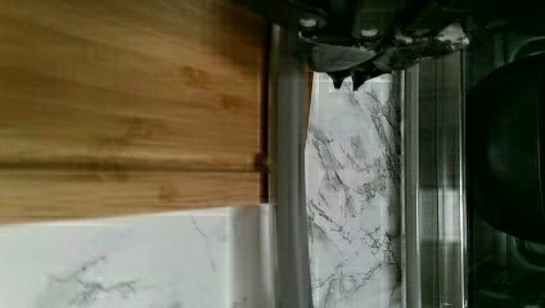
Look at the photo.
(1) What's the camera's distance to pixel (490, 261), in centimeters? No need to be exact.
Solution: About 43 cm
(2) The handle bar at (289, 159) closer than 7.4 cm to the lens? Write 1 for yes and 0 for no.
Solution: 0
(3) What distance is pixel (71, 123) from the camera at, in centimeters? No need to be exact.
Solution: About 12 cm
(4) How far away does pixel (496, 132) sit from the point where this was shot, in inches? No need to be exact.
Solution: About 12 in
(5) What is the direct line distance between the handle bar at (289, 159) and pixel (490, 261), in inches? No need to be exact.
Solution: About 14 in
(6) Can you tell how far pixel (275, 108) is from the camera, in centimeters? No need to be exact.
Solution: About 18 cm
